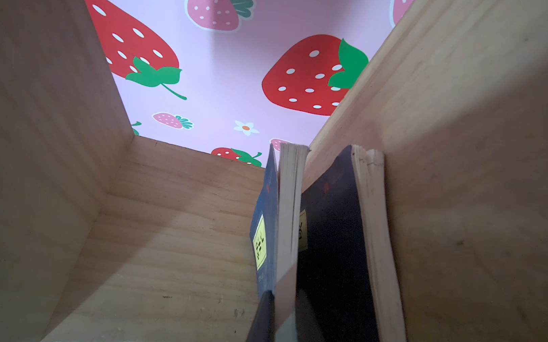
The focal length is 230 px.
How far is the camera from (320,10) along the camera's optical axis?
26.9 centimetres

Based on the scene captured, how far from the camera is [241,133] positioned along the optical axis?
1.901ft

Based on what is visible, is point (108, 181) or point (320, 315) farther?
point (108, 181)

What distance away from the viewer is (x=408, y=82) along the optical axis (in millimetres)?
125

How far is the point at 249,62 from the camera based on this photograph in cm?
36.6

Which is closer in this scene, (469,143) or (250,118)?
(469,143)

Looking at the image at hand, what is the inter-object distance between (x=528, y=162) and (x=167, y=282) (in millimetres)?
274

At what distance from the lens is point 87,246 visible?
230 millimetres

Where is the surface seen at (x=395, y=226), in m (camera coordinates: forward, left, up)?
(0.110, -0.061, -0.026)

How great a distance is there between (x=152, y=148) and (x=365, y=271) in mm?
277

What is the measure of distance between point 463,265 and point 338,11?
280 mm

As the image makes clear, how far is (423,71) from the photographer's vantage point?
11.5 centimetres

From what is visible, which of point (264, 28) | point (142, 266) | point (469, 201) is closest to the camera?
point (469, 201)

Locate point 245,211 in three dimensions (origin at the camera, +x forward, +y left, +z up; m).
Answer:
(0.290, 0.035, -0.048)

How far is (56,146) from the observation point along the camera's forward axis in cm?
16.7

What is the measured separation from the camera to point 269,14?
0.288 m

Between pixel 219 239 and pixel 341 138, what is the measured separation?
0.174 metres

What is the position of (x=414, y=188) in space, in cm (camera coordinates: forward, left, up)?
(10.4, -6.7, -0.8)

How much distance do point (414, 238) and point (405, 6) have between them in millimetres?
259

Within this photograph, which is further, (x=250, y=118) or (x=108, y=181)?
(x=250, y=118)

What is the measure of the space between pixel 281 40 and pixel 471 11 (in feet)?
0.844

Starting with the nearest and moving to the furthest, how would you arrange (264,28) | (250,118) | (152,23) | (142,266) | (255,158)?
1. (142,266)
2. (264,28)
3. (152,23)
4. (250,118)
5. (255,158)

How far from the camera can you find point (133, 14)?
32.7 cm
